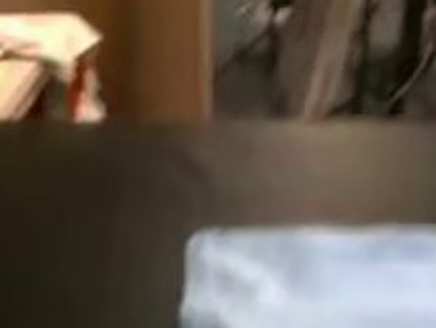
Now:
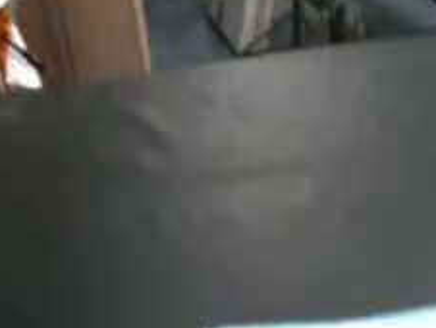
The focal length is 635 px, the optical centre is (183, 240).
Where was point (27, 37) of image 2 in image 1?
[101, 83]
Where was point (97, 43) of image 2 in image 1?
[166, 102]
